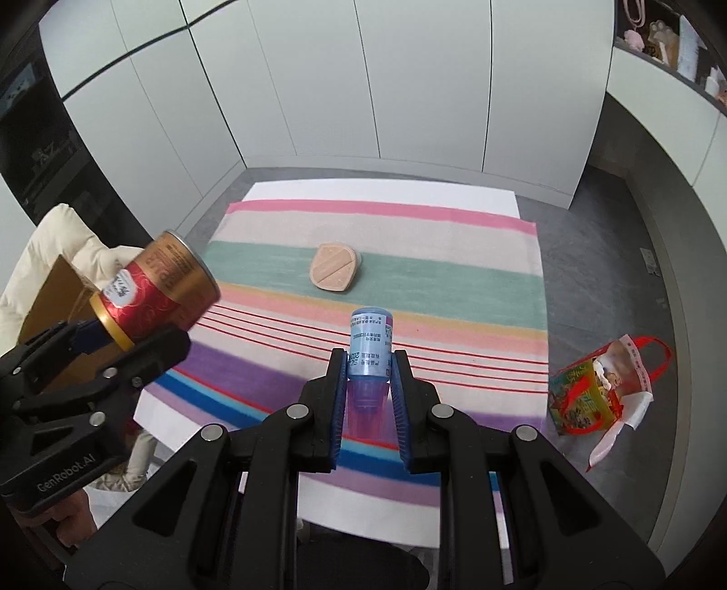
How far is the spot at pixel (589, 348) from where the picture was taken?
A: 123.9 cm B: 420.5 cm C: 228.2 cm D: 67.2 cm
D: 67.2 cm
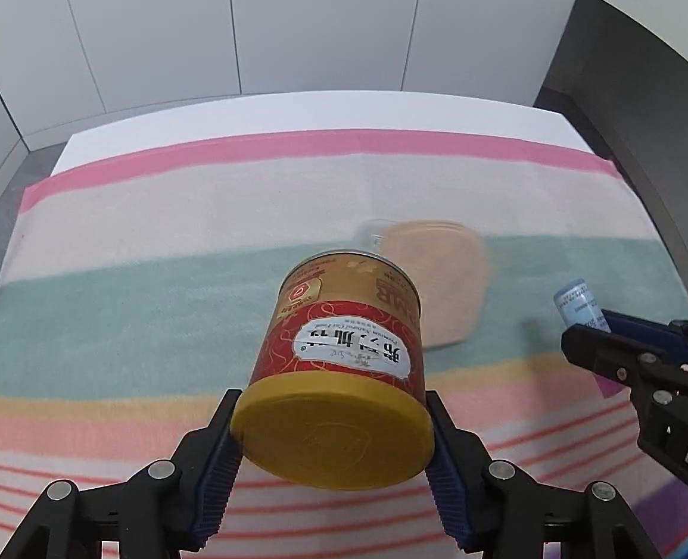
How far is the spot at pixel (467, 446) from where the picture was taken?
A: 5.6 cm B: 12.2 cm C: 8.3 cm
C: 8.3 cm
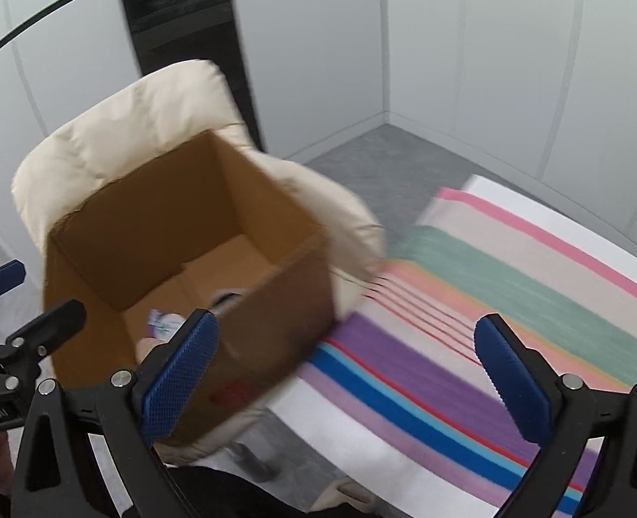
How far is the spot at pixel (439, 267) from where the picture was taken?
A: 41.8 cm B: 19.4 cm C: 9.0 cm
A: 41.8 cm
